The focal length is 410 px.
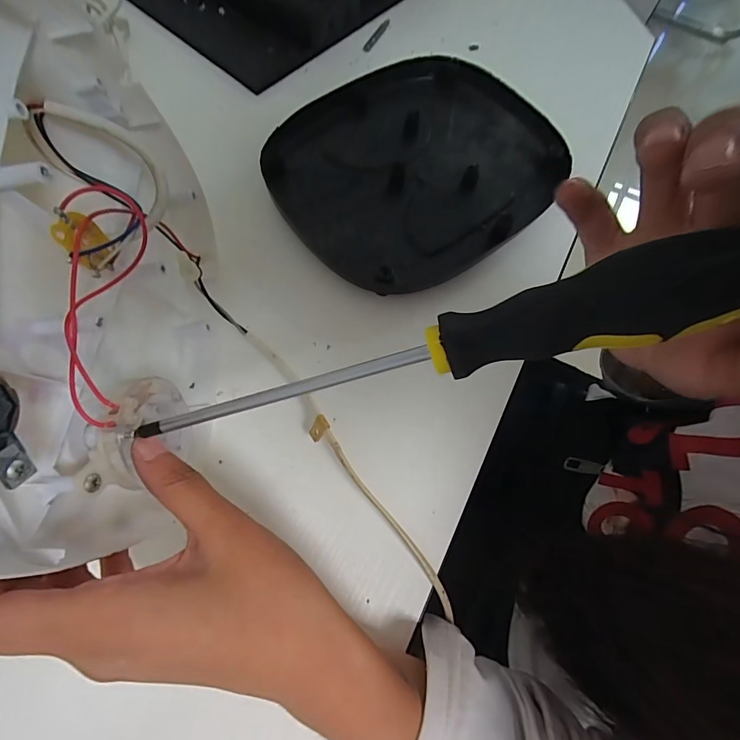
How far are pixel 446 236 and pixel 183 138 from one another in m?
0.254

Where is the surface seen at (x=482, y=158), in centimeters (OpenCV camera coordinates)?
(9.1, -17.3, 33.7)

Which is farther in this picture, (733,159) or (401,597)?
(401,597)

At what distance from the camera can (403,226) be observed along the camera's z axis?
0.311 metres

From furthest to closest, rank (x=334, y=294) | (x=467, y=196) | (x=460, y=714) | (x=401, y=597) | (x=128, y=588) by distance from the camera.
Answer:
(x=467, y=196) > (x=334, y=294) > (x=401, y=597) > (x=460, y=714) > (x=128, y=588)

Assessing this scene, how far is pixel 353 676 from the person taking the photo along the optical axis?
15.5 centimetres

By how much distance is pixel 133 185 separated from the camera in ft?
0.769

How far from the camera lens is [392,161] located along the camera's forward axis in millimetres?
332

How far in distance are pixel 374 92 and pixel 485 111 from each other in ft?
0.318

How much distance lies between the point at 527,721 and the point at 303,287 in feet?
0.911

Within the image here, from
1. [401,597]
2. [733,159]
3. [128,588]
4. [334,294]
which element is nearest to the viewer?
[733,159]

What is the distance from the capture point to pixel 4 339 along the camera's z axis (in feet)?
0.534

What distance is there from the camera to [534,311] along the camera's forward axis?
0.443ft

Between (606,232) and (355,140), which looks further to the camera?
(355,140)

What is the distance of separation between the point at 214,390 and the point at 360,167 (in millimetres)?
207

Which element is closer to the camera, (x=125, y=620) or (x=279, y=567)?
(x=125, y=620)

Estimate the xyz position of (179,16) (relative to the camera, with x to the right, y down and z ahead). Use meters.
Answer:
(-0.177, -0.328, 0.383)

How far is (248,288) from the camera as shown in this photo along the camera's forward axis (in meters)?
0.298

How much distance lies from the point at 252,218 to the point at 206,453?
0.582ft

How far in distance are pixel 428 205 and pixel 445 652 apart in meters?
0.291

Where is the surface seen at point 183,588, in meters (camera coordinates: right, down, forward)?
(-0.064, 0.075, 0.141)

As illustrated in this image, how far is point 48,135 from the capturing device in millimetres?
215

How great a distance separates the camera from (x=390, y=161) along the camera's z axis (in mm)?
331
